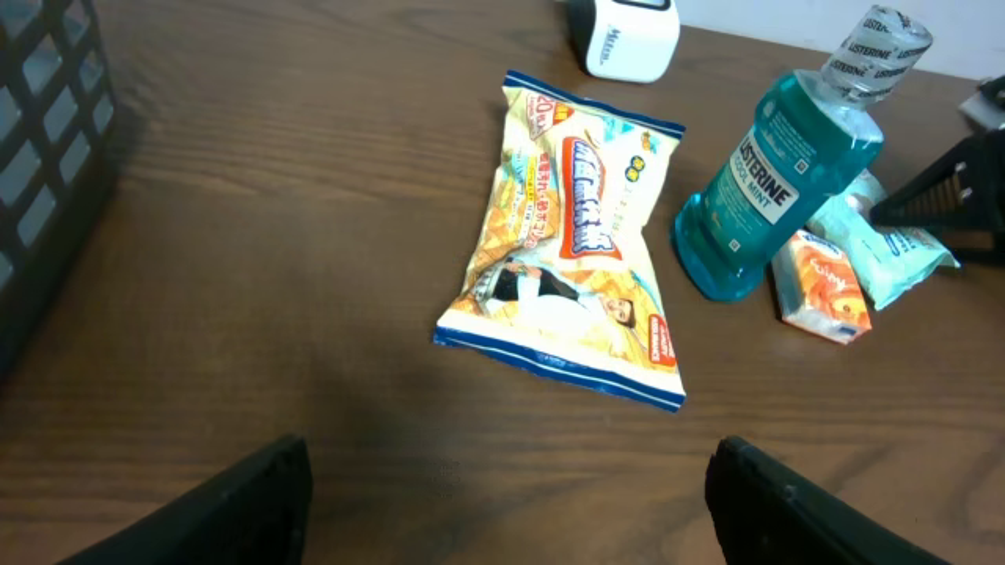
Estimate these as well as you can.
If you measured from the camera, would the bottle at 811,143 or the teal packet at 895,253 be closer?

The bottle.

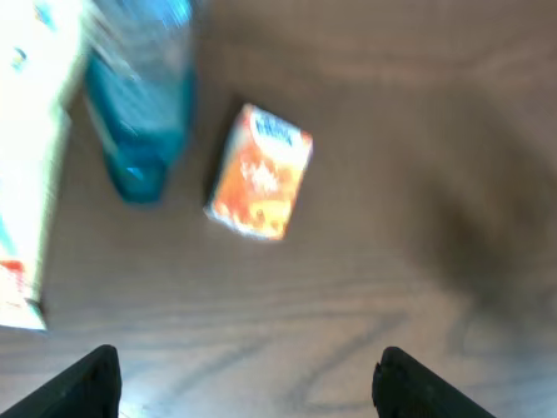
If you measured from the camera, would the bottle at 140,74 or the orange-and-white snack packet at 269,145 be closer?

The bottle.

